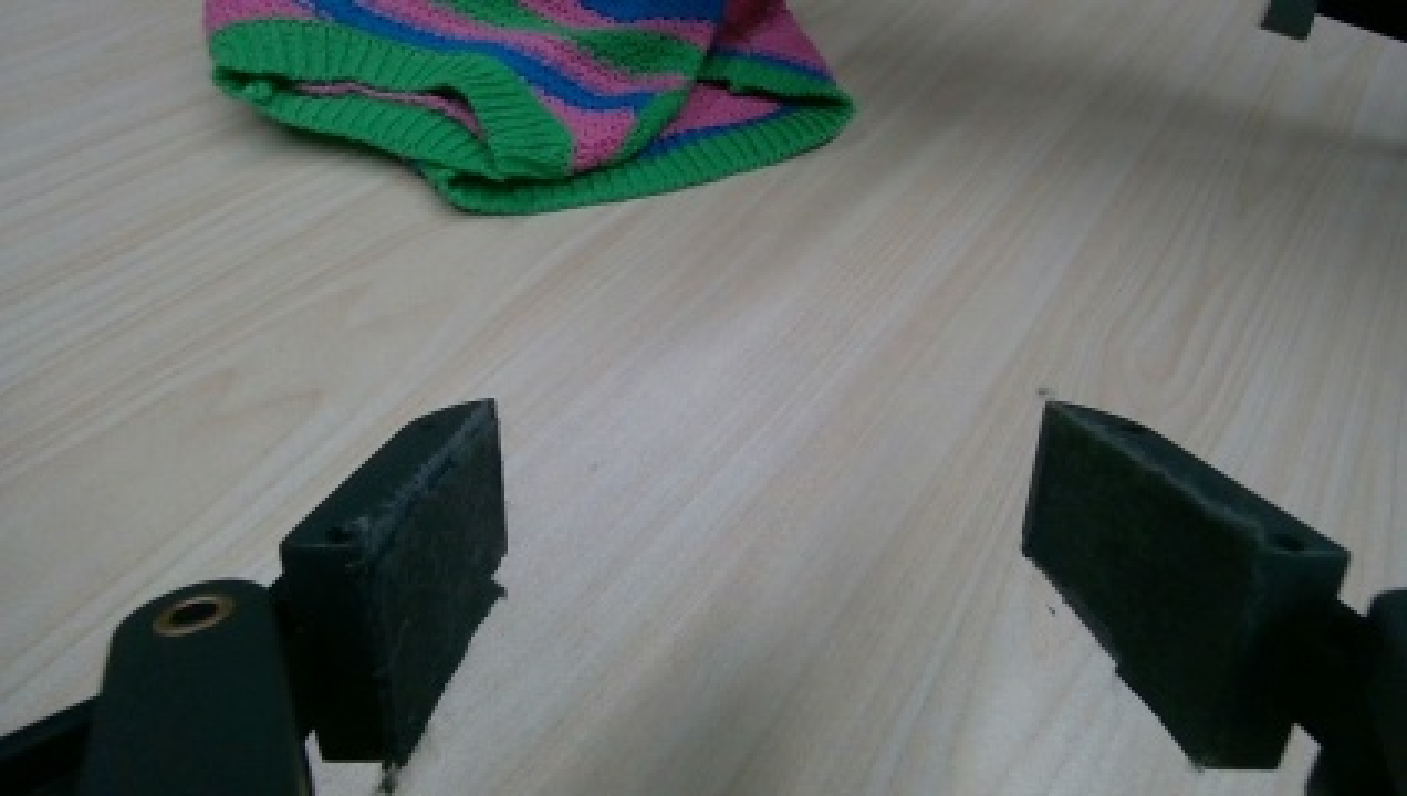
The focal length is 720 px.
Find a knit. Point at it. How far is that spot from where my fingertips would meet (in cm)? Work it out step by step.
Where the fingertips would meet: at (768, 439), depth ≈ 11.2 cm
Knit: at (532, 84), depth ≈ 22.9 cm
Ahead = object depth − fingertip depth = 22.9 − 11.2 = 11.7 cm
Right of the fingertips ≈ -6.4 cm
Down from the fingertips ≈ -10.7 cm
Straight-line distance = √(ahead² + right² + down²) = √(11.7² + (-6.4)² + (-10.7)²) = 17.1 cm
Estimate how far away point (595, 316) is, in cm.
19.7
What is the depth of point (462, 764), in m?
0.130
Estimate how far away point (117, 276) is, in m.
0.193
